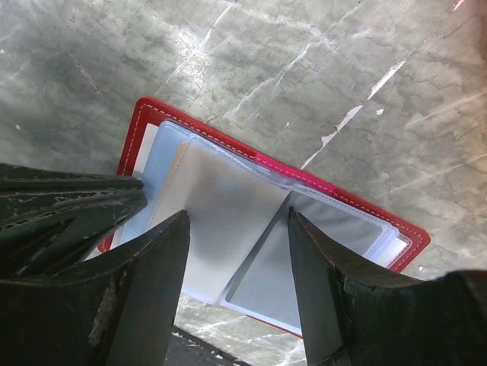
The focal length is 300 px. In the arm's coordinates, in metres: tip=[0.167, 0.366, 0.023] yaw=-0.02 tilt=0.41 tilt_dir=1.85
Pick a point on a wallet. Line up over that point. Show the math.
Wallet: pixel (237, 194)
Going straight down, the gripper lands at: (239, 213)
Gap right in the picture ≈ 0.000 m
Gap up in the picture ≈ 0.012 m
Picture right, in the arm's axes = (cos(yaw), sin(yaw)) = (cos(-0.02), sin(-0.02)) = (1.000, -0.020)
Picture up, in the arm's axes = (-sin(yaw), cos(yaw)) = (0.020, 1.000)
Move = gap right * picture right + gap up * picture up = 0.000 * (1.000, -0.020) + 0.012 * (0.020, 1.000) = (0.000, 0.012) m
New position = tip + move = (0.167, 0.366) + (0.000, 0.012) = (0.167, 0.378) m
Length of the move = sqrt(0.000^2 + 0.012^2) = 0.012 m
Already lined up (within 0.02 m)? 0.012 < 0.02, so yes
